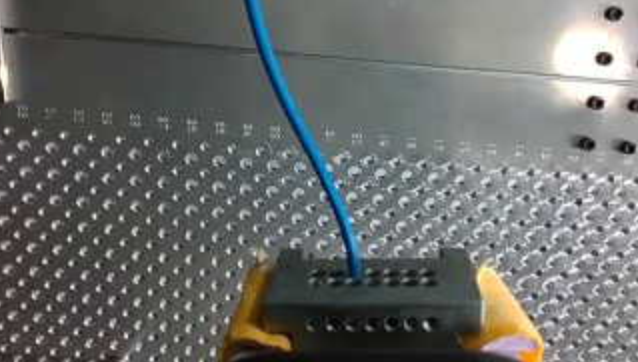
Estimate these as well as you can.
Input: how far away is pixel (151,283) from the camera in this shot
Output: Roughly 48.1 centimeters
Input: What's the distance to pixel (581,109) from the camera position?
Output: Roughly 42.3 centimeters
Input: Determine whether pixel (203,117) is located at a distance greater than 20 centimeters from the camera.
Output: Yes
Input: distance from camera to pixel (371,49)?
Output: Roughly 42.2 centimeters
